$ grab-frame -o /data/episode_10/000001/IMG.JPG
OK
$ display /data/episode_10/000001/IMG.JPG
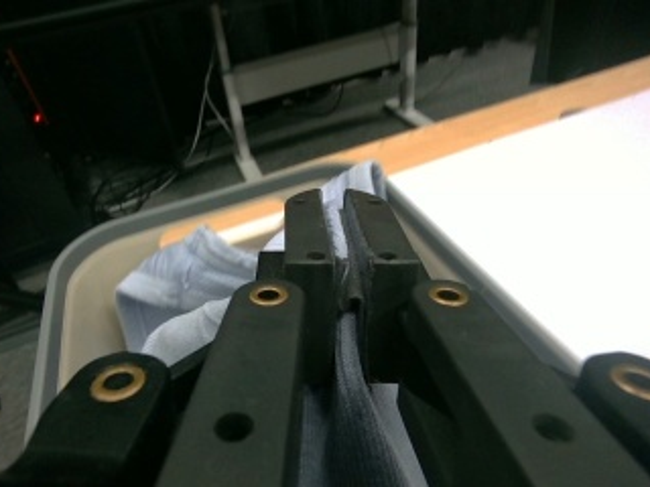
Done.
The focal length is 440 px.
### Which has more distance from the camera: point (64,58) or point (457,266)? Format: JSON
{"answer": "point (64,58)"}

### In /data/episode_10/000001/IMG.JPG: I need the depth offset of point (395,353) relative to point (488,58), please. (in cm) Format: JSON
{"answer_cm": -235.5}

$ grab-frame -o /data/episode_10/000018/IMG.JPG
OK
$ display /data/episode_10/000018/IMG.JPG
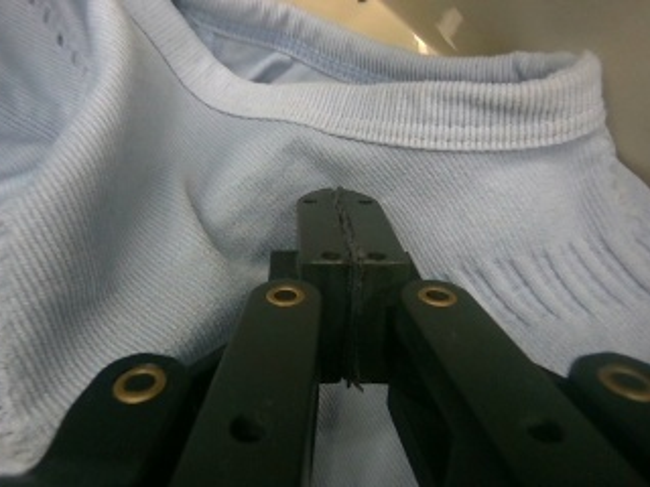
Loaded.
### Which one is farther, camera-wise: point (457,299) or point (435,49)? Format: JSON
{"answer": "point (435,49)"}

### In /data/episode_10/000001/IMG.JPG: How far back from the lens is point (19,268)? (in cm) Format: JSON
{"answer_cm": 128.6}

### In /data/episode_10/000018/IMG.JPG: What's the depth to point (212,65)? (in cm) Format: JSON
{"answer_cm": 12.0}

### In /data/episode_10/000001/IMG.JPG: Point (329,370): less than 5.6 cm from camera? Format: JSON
{"answer": false}

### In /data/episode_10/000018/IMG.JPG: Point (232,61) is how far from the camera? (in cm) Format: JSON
{"answer_cm": 12.2}

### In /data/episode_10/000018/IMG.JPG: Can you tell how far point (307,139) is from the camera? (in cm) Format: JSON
{"answer_cm": 11.7}

